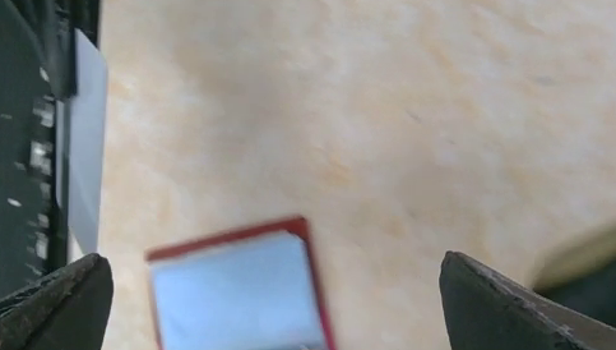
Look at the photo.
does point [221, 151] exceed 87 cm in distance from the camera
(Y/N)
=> N
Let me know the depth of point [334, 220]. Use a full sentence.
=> The depth of point [334, 220] is 33.8 cm.
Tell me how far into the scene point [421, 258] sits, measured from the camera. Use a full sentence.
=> The depth of point [421, 258] is 32.5 cm.
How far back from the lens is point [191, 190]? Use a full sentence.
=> Point [191, 190] lies at roughly 35.4 cm from the camera.
